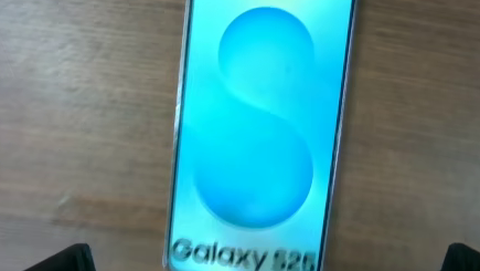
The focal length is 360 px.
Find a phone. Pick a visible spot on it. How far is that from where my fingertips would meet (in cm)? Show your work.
Where the fingertips would meet: at (267, 264), depth ≈ 9.5 cm
Phone: at (268, 21), depth ≈ 15.1 cm
Forward = object depth - fingertip depth = 15.1 - 9.5 = 5.6 cm
Right of the fingertips ≈ 0.0 cm
Down from the fingertips ≈ -8.2 cm
Straight-line distance = √(forward² + right² + down²) = √(5.6² + 0.0² + (-8.2)²) = 9.9 cm
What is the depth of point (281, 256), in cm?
16.0
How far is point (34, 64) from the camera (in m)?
0.16
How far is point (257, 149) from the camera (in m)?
0.15
